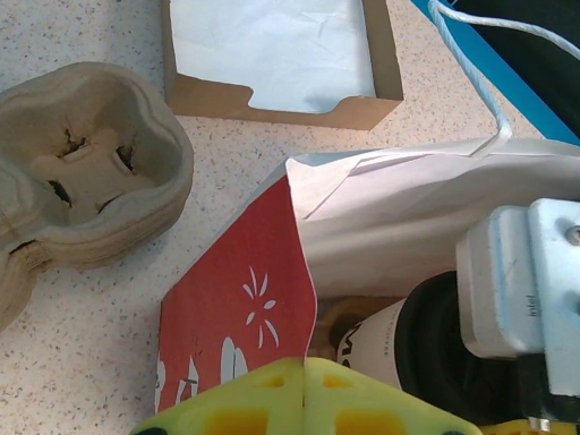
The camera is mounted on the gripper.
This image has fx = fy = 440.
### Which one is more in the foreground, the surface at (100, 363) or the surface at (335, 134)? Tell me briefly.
The surface at (100, 363) is nearer the lens.

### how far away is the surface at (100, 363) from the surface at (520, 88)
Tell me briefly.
Straight line: 58.6 cm.

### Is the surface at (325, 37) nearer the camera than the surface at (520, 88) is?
yes

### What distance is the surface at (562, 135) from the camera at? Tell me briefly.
The depth is 58.4 cm.

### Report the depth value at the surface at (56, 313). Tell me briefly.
Its depth is about 30.0 cm.

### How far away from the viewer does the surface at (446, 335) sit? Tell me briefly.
I'd estimate 20.5 cm.

